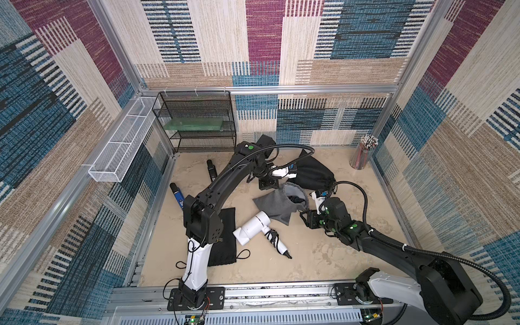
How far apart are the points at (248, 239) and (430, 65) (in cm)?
100.1
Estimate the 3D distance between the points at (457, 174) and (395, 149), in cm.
35.1
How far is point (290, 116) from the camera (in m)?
1.11
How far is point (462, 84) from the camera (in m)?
0.68
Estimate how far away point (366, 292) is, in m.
0.66
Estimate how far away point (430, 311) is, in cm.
44.3
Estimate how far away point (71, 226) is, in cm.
61.3
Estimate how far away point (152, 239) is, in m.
0.92
